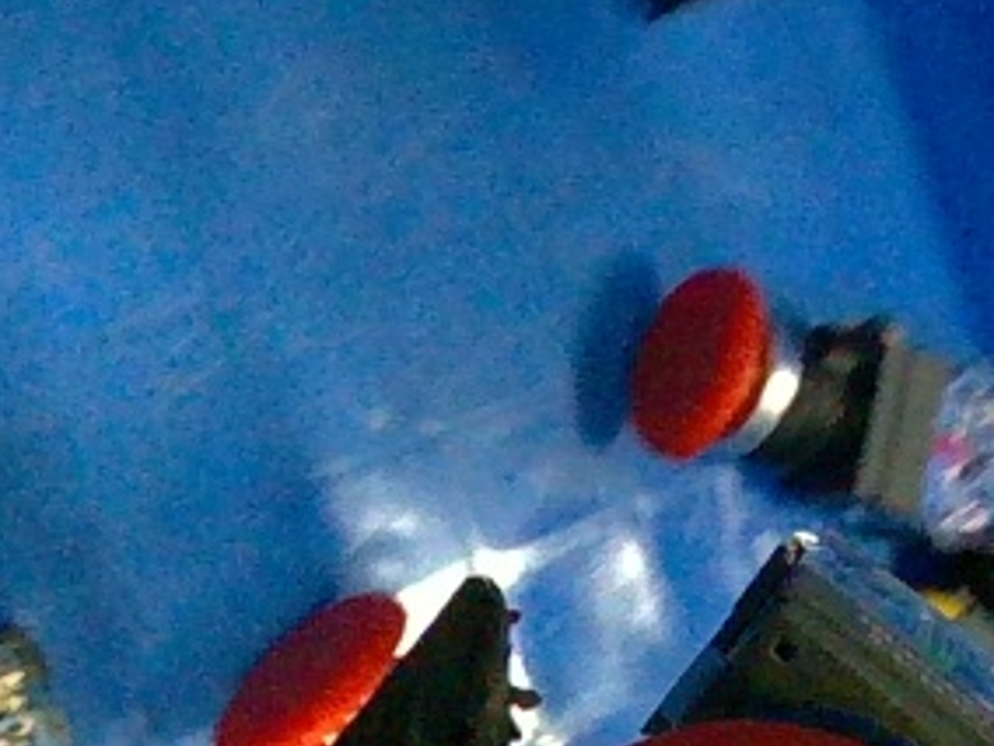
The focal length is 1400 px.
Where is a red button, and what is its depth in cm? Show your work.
Pixel: (708, 351)
Edge pixels: (665, 454), (742, 274)
Apparent span = √((742 − 665)² + (454 − 274)²) = 196 px
True span ≈ 3.7 cm
Distance from the camera = focal length × true span / apparent span = 1400 × 3.7 / 196 = 26.4 cm
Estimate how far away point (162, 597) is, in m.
0.230
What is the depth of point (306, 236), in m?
0.253
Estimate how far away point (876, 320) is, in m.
0.280
